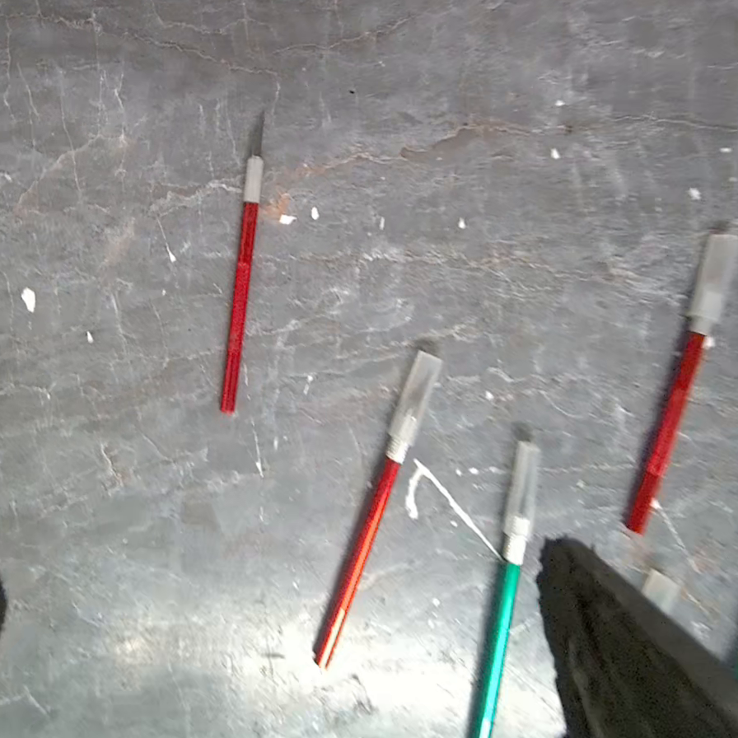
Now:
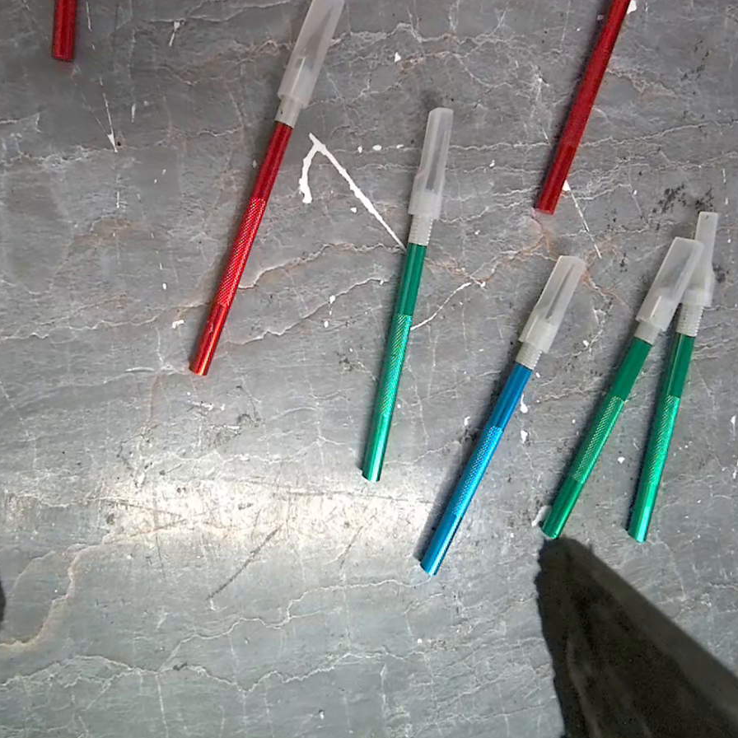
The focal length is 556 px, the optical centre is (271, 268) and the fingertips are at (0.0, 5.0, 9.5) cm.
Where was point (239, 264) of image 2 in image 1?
[356, 574]
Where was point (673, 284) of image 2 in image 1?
out of view
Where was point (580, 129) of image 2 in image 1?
[664, 456]
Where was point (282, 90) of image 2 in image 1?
[392, 430]
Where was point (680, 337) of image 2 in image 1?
out of view
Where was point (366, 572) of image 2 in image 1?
out of view
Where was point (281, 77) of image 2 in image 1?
[391, 417]
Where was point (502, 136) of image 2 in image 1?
[588, 459]
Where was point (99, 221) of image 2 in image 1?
[246, 530]
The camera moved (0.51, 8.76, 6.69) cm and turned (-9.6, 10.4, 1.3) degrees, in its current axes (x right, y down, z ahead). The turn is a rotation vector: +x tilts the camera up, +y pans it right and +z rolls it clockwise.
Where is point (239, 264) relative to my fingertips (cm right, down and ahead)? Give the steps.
Match in image 1: (356, 574)
Lens distortion: small, but non-square pixels can throw off triangulation
Depth by eye ≈ 21.0 cm
Right of the camera = (x − centre x) × depth / focal length = (239 − 271) × 21.0 / 556 = -1.2 cm
Down from the camera = (y − centre y) × depth / focal length = (264 − 268) × 21.0 / 556 = -0.2 cm
Offset = (right, down, depth) − fingertips = (-1.2, -0.2, 21.0) − (0.0, 5.0, 9.5) = (-1.2, -5.2, 11.5) cm
Between the fingers? no
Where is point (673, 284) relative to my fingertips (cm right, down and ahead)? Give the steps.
Match in image 1: out of view, so can't triangulate
Depth by eye ≈ 24.6 cm
Right of the camera = (x − centre x) × depth / focal length = (673 − 271) × 24.6 / 556 = 17.8 cm
Down from the camera = (y − centre y) × depth / focal length = (284 − 268) × 24.6 / 556 = 0.7 cm
Offset = (right, down, depth) − fingertips = (17.8, 0.7, 24.6) − (0.0, 5.0, 9.5) = (17.8, -4.3, 15.1) cm
Between the fingers? no
